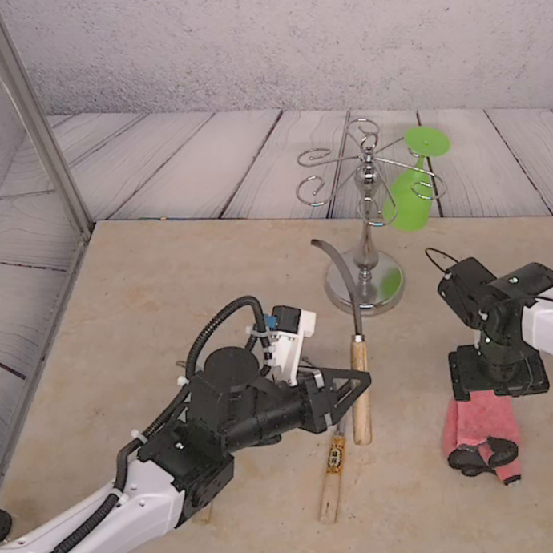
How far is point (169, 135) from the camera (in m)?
1.116
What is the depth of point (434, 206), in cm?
124.4
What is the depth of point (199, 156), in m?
1.155
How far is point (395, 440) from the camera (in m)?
0.934
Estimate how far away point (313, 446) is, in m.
0.931
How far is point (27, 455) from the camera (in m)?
0.943
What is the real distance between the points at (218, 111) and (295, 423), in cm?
63.1
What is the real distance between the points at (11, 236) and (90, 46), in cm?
34.0
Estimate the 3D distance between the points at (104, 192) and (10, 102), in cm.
24.5
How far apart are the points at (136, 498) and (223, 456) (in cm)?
10.2
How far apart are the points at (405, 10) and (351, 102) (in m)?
0.183
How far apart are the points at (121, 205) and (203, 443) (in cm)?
75.3
